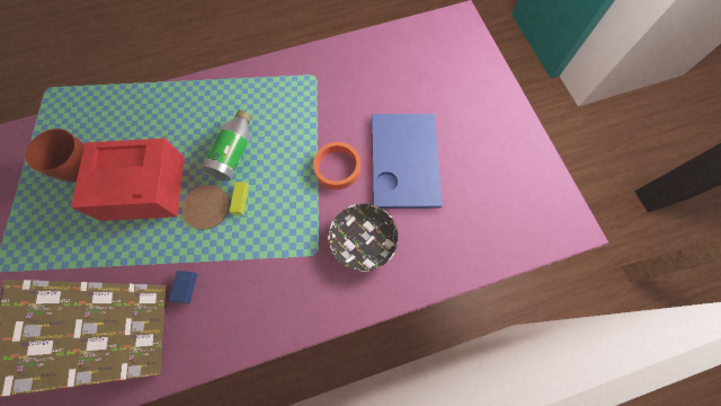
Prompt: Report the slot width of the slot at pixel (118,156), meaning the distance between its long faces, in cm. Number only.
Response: 4

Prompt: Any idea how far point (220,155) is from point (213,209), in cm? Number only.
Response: 10

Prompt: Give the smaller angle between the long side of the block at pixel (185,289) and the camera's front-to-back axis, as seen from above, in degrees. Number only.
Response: 8

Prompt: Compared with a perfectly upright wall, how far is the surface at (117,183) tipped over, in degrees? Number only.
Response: 90

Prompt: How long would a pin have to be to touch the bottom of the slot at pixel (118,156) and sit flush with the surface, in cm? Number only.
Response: 1

